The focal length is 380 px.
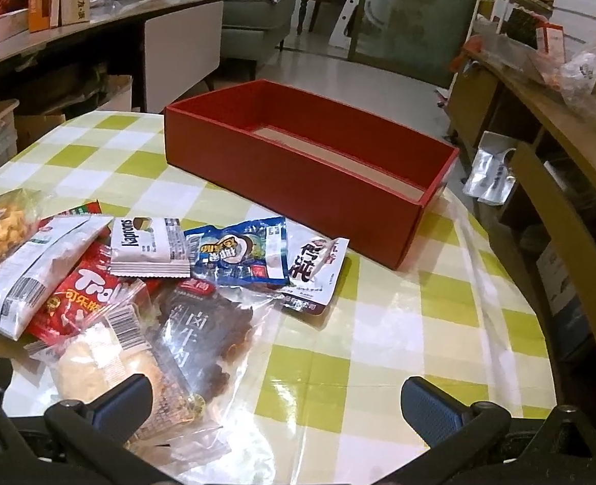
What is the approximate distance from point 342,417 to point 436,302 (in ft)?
0.457

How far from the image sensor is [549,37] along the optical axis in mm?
873

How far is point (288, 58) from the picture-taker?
2034 millimetres

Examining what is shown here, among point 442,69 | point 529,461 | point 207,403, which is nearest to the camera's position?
point 529,461

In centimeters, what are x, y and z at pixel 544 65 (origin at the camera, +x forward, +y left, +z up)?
(75.3, -63.1, 47.5)

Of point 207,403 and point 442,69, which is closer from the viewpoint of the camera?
point 207,403

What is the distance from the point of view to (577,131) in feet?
1.683

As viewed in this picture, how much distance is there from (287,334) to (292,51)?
2352mm

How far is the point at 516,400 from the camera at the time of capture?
25.8 centimetres

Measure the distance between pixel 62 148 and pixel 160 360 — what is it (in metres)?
0.389

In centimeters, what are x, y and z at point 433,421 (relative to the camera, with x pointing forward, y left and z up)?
(9.6, -4.0, -5.0)

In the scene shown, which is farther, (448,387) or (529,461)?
(448,387)

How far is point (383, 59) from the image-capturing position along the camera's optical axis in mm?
2276

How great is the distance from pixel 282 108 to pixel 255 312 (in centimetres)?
34.7

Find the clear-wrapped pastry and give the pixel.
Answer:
[94, 370]

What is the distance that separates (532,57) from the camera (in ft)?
2.416

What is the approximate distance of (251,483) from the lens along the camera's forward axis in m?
0.179

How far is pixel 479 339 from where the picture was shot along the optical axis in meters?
0.283
